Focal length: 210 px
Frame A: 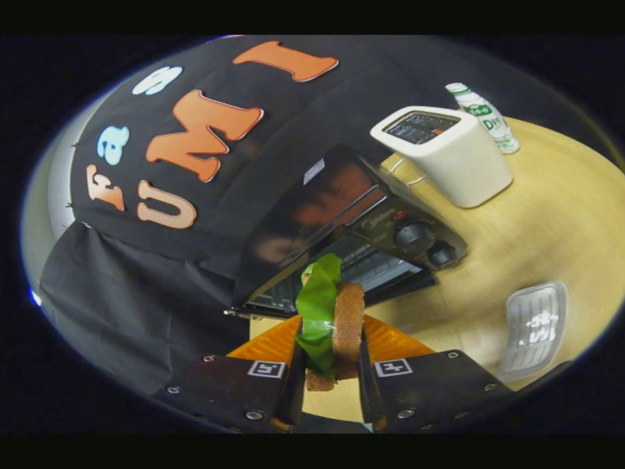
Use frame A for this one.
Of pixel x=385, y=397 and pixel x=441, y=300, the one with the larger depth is pixel x=441, y=300.
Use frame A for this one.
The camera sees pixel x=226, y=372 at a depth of 2.5 inches.
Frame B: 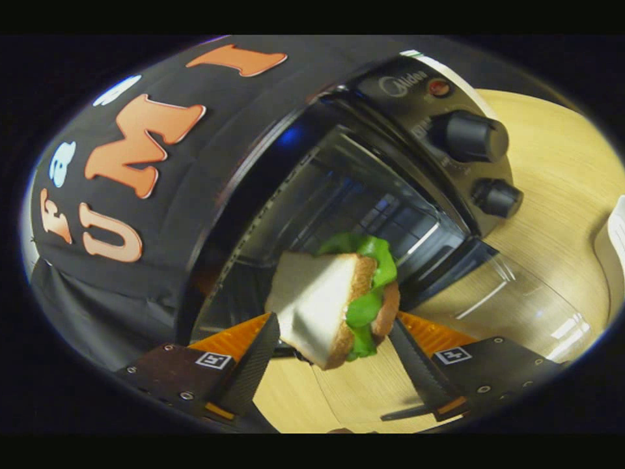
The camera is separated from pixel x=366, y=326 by 4.4 inches.
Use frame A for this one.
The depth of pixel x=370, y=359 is 3.1 inches.
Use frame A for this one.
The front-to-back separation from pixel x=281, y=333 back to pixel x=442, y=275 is 3.9 inches.
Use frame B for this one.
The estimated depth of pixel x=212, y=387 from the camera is 1.9 inches.
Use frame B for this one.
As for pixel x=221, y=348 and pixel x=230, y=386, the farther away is pixel x=221, y=348.
